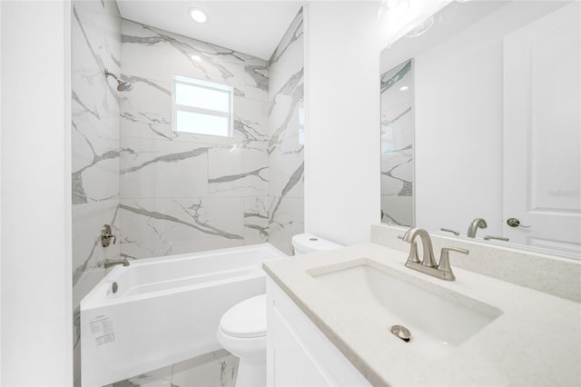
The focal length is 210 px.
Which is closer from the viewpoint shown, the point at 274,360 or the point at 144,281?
the point at 274,360

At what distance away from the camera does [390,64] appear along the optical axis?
39.9 inches

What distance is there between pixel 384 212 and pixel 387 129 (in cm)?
42

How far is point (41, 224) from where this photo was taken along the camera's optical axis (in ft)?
3.22

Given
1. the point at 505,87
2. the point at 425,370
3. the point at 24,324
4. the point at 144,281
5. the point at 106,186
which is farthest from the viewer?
the point at 144,281

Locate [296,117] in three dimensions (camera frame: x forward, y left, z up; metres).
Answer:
(1.90, -0.05, 0.70)

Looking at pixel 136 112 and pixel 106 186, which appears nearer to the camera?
pixel 106 186

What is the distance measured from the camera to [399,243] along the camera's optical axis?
951mm

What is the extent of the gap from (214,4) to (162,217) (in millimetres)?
1960

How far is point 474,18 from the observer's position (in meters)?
0.73

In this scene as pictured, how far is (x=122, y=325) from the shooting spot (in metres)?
1.25

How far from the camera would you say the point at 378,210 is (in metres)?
1.09

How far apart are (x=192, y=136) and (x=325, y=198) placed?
157cm

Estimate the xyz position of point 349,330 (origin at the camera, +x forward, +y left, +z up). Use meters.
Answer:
(0.42, -0.12, -0.28)

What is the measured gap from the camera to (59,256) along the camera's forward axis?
100 centimetres

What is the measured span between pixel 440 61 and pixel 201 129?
2093 mm

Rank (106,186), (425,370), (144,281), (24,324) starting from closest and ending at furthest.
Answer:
(425,370) < (24,324) < (106,186) < (144,281)

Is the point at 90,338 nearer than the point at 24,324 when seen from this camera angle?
No

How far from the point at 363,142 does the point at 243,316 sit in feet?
3.95

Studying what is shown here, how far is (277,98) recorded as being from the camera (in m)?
2.28

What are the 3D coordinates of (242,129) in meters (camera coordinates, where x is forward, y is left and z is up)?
(2.38, 0.55, 0.74)

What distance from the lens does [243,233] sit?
241cm

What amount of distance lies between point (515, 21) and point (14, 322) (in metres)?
2.29
